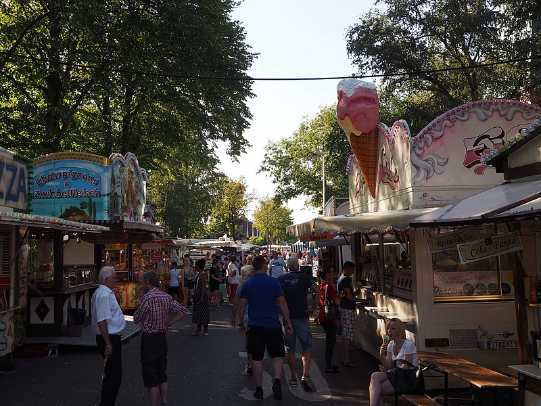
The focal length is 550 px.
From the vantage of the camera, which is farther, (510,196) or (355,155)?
(355,155)

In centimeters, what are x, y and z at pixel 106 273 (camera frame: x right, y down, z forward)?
(-198, 85, 666)

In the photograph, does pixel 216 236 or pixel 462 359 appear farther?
pixel 216 236

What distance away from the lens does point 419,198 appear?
9219mm

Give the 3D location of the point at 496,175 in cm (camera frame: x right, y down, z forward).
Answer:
(378, -46, 926)

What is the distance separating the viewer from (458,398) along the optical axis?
7.57 m

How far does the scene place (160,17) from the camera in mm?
21516

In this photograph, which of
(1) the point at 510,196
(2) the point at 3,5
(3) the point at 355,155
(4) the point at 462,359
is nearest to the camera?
(1) the point at 510,196

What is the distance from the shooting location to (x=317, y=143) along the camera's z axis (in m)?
43.8

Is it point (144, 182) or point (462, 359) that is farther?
point (144, 182)

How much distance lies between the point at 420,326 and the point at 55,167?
12.4m

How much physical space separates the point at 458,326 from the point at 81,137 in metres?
19.9

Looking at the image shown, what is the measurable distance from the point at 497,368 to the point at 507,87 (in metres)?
20.3

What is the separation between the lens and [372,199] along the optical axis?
1215 cm

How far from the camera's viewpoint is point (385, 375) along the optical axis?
6309 mm

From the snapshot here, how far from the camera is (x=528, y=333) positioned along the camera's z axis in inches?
255

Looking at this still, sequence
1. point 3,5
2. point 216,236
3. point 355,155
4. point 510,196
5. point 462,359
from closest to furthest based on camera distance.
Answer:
point 510,196
point 462,359
point 355,155
point 3,5
point 216,236

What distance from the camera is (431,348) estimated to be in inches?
327

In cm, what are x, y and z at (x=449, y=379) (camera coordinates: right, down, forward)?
(254, 250, 784)

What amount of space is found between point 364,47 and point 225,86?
7.90 metres

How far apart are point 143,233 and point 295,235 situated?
7111 mm

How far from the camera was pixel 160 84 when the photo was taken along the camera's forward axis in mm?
22109

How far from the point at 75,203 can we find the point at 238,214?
1952 inches
